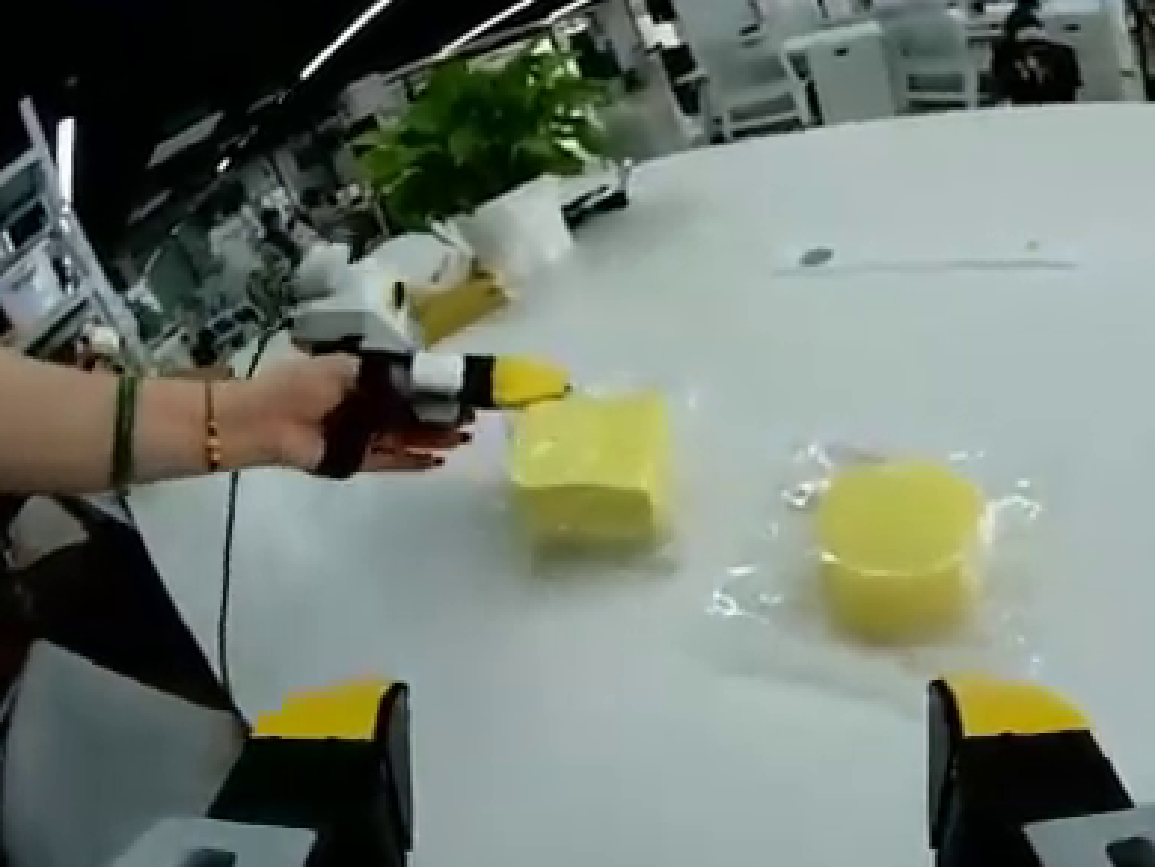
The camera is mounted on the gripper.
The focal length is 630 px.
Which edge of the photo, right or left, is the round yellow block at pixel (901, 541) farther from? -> left
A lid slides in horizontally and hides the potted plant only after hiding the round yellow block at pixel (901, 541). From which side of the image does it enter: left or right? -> right
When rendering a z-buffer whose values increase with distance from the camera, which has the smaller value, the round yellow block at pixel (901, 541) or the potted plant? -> the round yellow block
